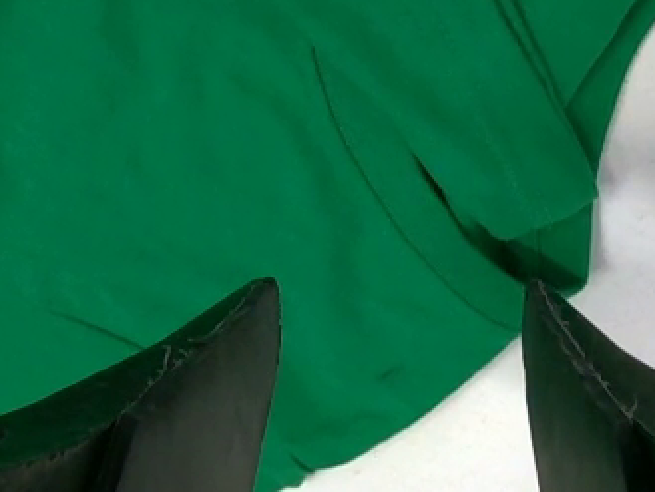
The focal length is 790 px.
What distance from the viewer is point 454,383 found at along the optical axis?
25.7cm

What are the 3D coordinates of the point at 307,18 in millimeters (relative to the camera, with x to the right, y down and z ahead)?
(-5, -62, 214)

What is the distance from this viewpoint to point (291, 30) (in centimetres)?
22.5

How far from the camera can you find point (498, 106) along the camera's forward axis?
0.210 m

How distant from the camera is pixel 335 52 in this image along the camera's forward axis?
21.6 centimetres

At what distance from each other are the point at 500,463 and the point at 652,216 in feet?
0.360

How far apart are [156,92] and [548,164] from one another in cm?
12.2

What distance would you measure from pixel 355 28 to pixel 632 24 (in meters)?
0.074

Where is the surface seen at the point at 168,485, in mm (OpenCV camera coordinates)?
(-17, 26, 91)

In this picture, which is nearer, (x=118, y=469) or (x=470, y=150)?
(x=118, y=469)

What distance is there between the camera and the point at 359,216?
245mm

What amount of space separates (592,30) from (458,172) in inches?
2.14

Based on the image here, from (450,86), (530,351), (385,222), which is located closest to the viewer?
(530,351)

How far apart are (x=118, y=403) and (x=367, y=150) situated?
0.154 m

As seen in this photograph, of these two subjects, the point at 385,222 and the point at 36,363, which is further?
the point at 36,363

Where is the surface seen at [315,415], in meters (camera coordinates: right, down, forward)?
(-0.003, 0.061, 0.289)

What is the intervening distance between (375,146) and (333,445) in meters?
0.119

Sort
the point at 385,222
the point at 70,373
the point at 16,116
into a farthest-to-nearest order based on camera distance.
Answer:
the point at 70,373
the point at 16,116
the point at 385,222

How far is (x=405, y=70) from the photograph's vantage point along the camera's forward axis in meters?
0.213

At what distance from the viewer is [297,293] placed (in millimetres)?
267

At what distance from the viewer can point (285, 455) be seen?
0.302m

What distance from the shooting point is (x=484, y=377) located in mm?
264
